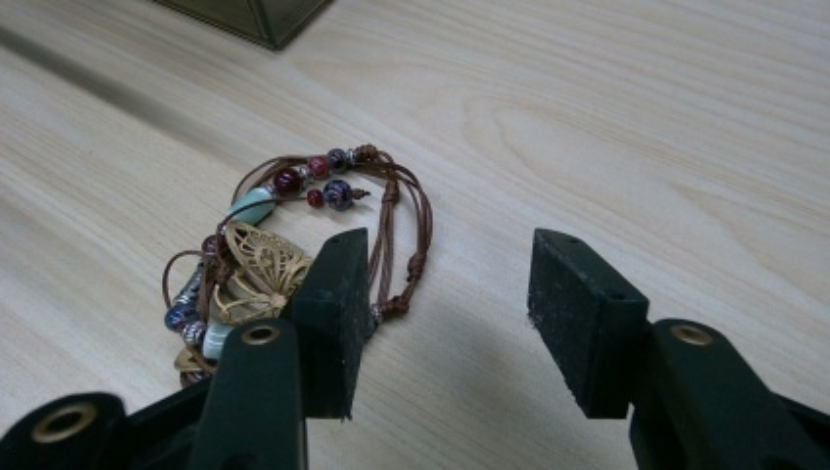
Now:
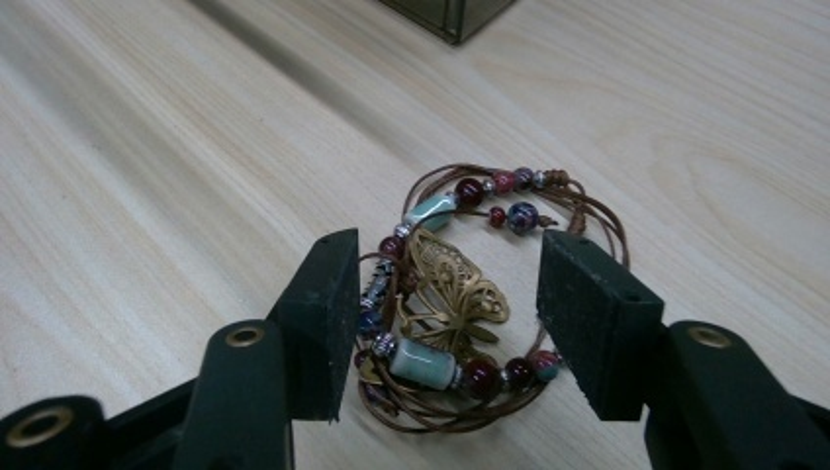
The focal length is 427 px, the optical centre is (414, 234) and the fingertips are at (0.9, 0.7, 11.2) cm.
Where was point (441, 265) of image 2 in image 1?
[261, 252]
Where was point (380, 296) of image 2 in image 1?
[197, 291]
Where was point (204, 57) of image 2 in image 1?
[28, 102]
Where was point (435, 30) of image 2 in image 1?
[254, 39]
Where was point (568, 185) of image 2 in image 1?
[379, 157]
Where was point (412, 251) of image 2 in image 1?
[229, 244]
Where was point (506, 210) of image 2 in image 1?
[321, 190]
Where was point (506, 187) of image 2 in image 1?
[319, 169]
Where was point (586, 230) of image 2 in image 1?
[400, 194]
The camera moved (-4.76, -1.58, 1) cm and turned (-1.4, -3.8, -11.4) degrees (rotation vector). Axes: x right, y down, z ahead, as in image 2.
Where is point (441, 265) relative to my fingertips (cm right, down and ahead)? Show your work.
Match in image 1: (261, 252)
Lens distortion: small
With the camera's turn undone = (261, 252) rotated by (1.4, 3.8, 11.4) degrees = (293, 214)
Parallax in x = 293 - 441 = -148 px
Pixels from centre = 293 - 414 = -121 px
Depth = (focal length * move right - pixels from centre * move ahead) / parallax = (427 * (-4.76) - (-121) * 1) / (-148) = (-2032.52 - (-121)) / (-148) = -1911.52 / (-148) = 12.9 cm
Right of the camera = (x - centre x) * depth / focal length = (441 - 414) * 12.9 / 427 = 0.8 cm
Down from the camera = (y - centre y) * depth / focal length = (265 - 234) * 12.9 / 427 = 0.9 cm
Offset = (right, down, depth) - fingertips = (0.8, 0.9, 12.9) - (0.9, 0.7, 11.2) = (-0.1, 0.2, 1.7) cm
If I closed now, would that point be between the fingertips? maybe
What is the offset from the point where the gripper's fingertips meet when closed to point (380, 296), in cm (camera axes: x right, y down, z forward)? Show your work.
Match in image 1: (197, 291)
Lens distortion: small
With the camera's turn undone = (197, 291) rotated by (1.4, 3.8, 11.4) degrees = (226, 239)
Parallax in x = 226 - 380 = -154 px
Pixels from centre = 226 - 414 = -188 px
Depth = (focal length * move right - pixels from centre * move ahead) / parallax = (427 * (-4.76) - (-188) * 1) / (-154) = (-2032.52 - (-188)) / (-154) = -1844.52 / (-154) = 12.0 cm
Right of the camera = (x - centre x) * depth / focal length = (380 - 414) * 12.0 / 427 = -1.0 cm
Down from the camera = (y - centre y) * depth / focal length = (296 - 234) * 12.0 / 427 = 1.7 cm
Offset = (right, down, depth) - fingertips = (-1.0, 1.7, 12.0) - (0.9, 0.7, 11.2) = (-1.9, 1.0, 0.8) cm
If I closed now, would that point be between the fingertips? maybe
